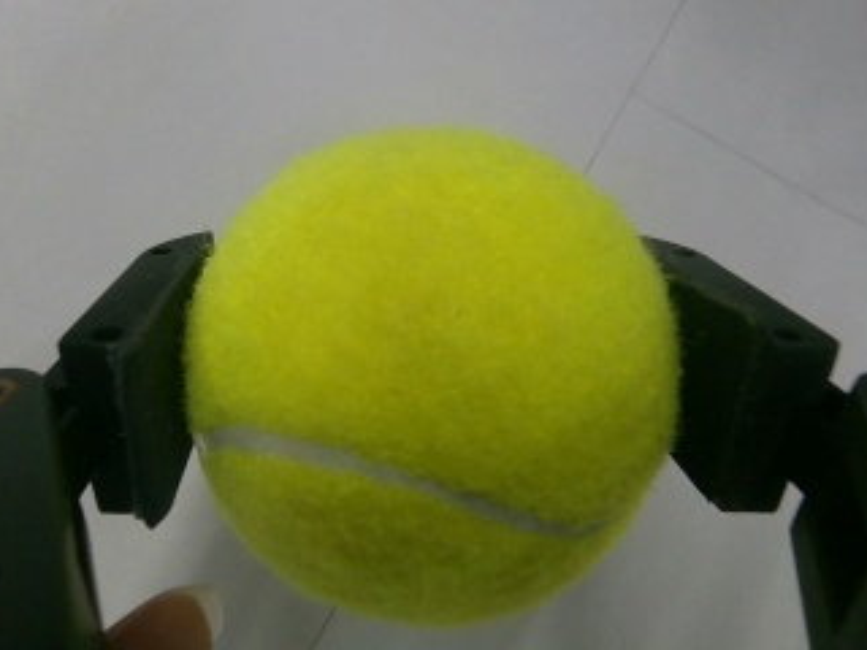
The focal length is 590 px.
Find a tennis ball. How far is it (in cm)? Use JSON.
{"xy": [434, 364], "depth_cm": 6.6}
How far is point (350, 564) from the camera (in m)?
0.072
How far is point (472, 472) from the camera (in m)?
0.065
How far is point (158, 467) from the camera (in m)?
0.083
